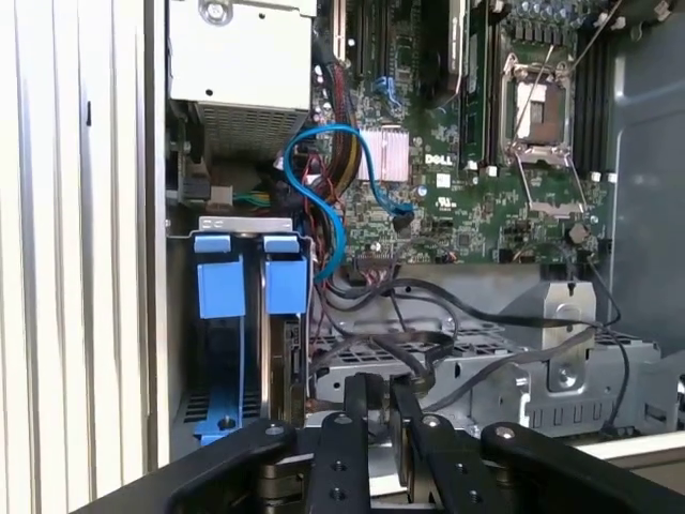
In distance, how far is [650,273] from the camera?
1.305 feet

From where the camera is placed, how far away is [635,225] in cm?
41.2

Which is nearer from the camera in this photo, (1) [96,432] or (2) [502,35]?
(1) [96,432]

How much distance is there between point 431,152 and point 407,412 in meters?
0.291

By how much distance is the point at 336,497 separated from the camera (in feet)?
0.265

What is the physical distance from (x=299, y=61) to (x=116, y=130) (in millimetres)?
201

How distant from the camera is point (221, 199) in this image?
0.827ft

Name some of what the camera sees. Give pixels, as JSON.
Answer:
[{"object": "light blue cable", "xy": [338, 231]}]

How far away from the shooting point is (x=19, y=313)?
12.22 inches

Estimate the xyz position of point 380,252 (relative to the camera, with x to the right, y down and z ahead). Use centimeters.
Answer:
(3.3, -0.9, 36.6)

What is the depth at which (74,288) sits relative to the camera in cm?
32.1

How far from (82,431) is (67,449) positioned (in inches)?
0.65

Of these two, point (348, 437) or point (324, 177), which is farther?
point (324, 177)

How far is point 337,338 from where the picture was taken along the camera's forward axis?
0.352m

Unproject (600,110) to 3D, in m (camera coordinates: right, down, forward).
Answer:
(0.255, -0.149, 0.412)

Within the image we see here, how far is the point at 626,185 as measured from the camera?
16.49 inches

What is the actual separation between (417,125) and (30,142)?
302 mm

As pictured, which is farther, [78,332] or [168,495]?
[78,332]
